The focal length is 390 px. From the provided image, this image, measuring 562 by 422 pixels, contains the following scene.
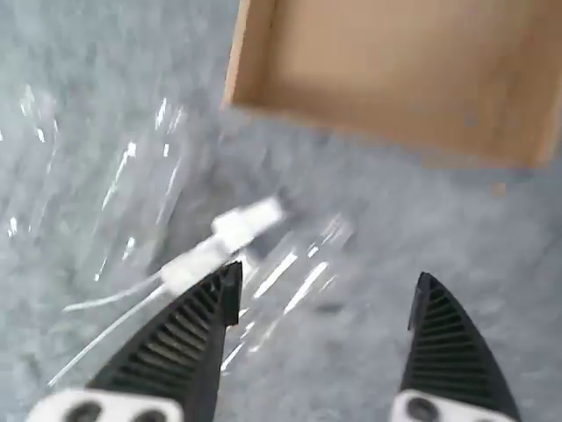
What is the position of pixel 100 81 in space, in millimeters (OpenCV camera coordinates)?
(-133, -92, 281)

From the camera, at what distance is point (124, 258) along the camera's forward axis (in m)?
0.28

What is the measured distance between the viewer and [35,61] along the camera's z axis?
0.958ft

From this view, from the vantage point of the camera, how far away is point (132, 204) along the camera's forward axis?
0.28 metres

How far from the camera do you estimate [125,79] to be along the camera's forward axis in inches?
10.91

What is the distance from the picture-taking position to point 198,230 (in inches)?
10.96

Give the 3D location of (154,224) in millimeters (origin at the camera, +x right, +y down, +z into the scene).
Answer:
(-96, 9, 283)

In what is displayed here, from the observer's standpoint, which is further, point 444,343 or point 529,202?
point 529,202

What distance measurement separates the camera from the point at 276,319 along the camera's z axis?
26.9 centimetres

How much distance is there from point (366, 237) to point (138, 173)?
6.49 inches

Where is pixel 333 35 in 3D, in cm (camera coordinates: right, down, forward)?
(3.0, -11.8, 26.6)

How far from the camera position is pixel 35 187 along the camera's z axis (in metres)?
0.29

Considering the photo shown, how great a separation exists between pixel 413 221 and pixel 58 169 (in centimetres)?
25.2

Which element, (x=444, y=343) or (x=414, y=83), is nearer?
(x=444, y=343)

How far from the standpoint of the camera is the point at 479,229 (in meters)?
0.25

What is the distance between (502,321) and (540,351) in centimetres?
2.9

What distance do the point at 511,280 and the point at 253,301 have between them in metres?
0.17

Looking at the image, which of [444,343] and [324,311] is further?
[324,311]

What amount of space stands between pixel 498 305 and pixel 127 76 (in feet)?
0.94

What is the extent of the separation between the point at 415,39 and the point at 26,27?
281 millimetres

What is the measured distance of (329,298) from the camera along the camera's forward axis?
26.5 centimetres
